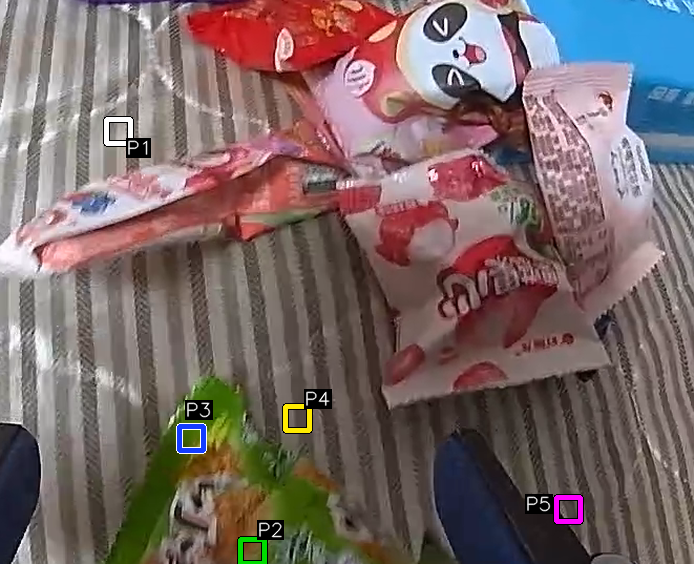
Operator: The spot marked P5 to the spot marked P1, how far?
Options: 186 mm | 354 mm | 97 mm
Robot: 186 mm
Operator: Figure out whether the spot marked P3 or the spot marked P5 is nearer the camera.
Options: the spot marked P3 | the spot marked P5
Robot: the spot marked P3
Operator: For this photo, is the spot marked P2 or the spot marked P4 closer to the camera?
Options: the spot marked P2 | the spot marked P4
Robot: the spot marked P2
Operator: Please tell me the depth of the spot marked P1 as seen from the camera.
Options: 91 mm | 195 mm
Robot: 195 mm
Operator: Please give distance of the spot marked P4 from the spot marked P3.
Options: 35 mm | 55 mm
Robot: 35 mm
